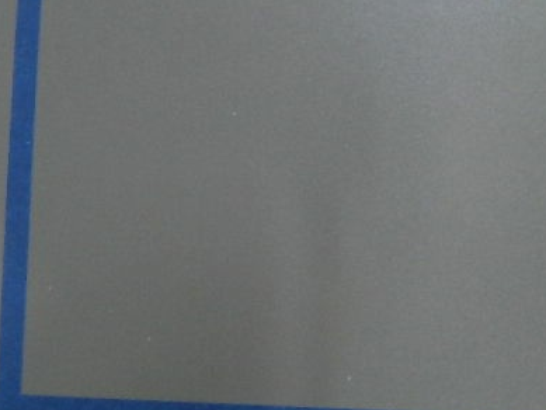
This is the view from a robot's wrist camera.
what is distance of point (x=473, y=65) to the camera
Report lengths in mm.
Around 253 millimetres.
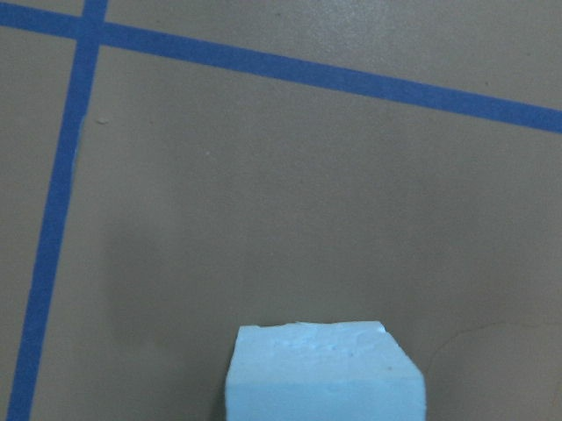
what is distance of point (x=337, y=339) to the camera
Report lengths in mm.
Around 160 millimetres.
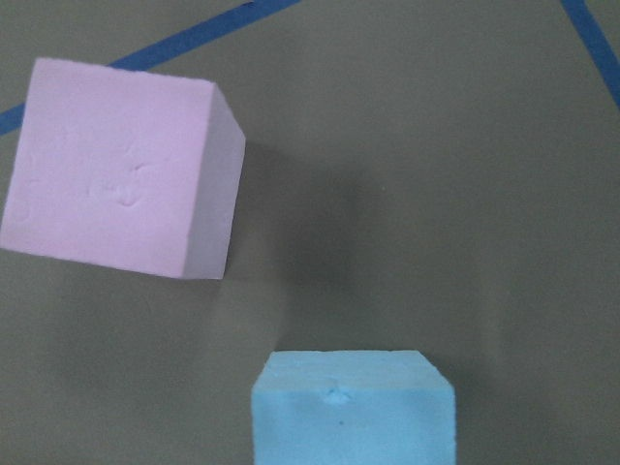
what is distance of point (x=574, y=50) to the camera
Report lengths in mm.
Around 199 millimetres.
